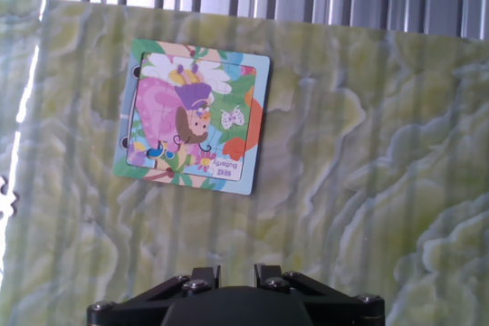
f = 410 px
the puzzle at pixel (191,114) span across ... 5.8 inches.
